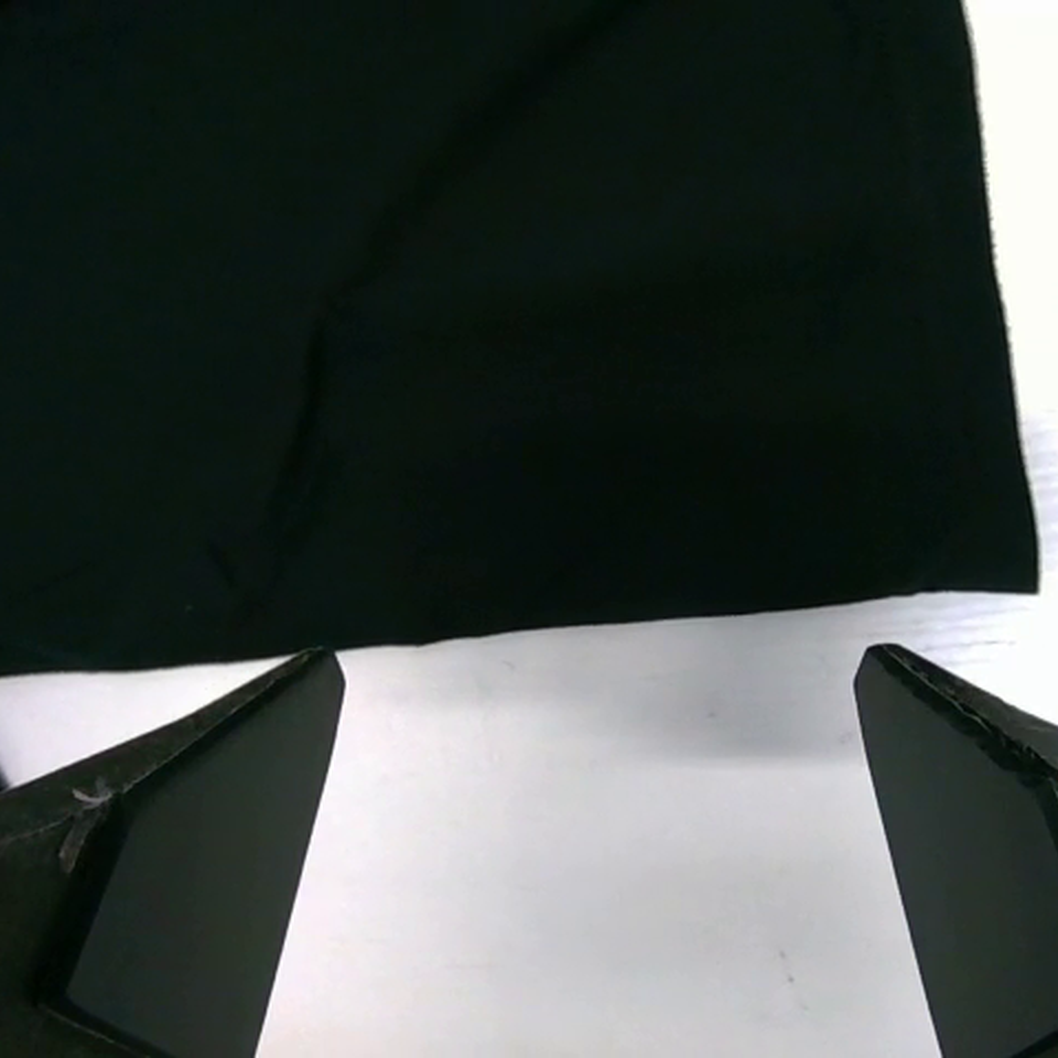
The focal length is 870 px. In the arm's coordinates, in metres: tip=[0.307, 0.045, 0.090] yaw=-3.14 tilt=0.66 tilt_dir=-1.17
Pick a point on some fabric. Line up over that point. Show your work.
Fabric: at (325, 320)
Going straight down, the gripper lands at: (700, 533)
Gap right in the picture ≈ -0.114 m
Gap up in the picture ≈ 0.060 m
Picture right, in the arm's axes = (cos(yaw), sin(yaw)) = (cos(-3.14), sin(-3.14)) = (-1.000, -0.002)
Picture up, in the arm's axes = (-sin(yaw), cos(yaw)) = (0.002, -1.000)
Move = gap right · picture right + gap up · picture up = -0.114 · (-1.000, -0.002) + 0.060 · (0.002, -1.000) = (0.114, -0.060) m
Target = tip + move = (0.307, 0.045) + (0.114, -0.060) = (0.421, -0.015) m
Distance to move = √(0.114² + (-0.060)²) = 0.129 m
Lined up already (within 0.02 m)? 0.129 ≥ 0.02, so no
